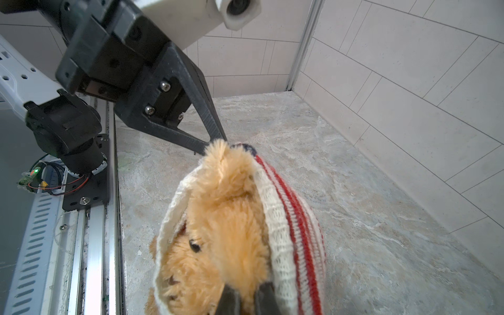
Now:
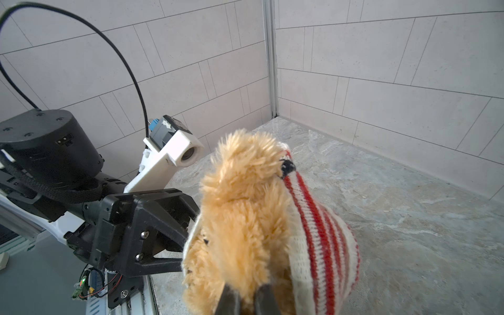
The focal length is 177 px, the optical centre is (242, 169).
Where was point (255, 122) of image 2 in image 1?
[268, 87]
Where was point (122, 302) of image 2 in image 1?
[80, 209]
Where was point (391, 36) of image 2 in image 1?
[445, 47]
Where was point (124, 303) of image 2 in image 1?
[83, 210]
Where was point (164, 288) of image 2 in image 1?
[133, 210]
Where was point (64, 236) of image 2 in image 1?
[25, 105]
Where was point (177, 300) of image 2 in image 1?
[144, 226]
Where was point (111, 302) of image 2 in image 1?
[66, 204]
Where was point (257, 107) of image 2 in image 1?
[275, 72]
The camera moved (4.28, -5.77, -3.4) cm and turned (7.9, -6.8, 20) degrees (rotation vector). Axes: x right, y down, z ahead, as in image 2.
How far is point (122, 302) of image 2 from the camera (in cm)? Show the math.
Same point in image 1: (80, 209)
Lens distortion: small, but non-square pixels can throw off triangulation
Depth by eye ≈ 38.3 cm
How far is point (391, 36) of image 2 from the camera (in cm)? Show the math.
Same point in image 1: (445, 47)
Lens distortion: small, but non-square pixels can throw off triangulation
Depth by eye ≈ 44.4 cm
